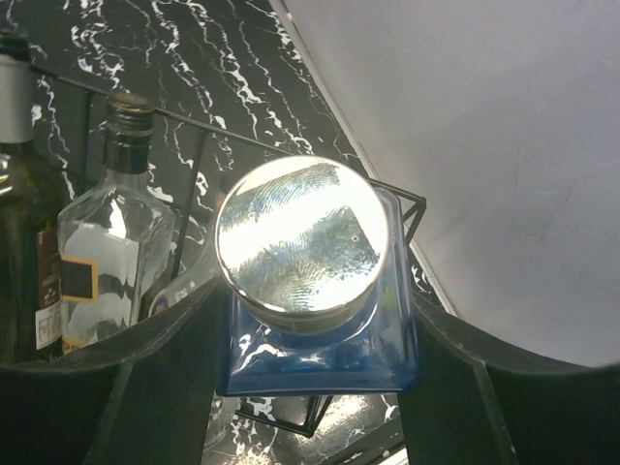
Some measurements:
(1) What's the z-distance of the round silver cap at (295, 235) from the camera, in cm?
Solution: Approx. 10.1 centimetres
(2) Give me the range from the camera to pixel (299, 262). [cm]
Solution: Approx. 9.8 centimetres
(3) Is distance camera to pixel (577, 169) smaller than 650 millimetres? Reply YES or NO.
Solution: YES
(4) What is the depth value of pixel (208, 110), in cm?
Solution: Approx. 50.4 centimetres
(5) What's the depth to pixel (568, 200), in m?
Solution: Approx. 0.281 metres
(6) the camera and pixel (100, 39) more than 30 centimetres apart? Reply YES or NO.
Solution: YES
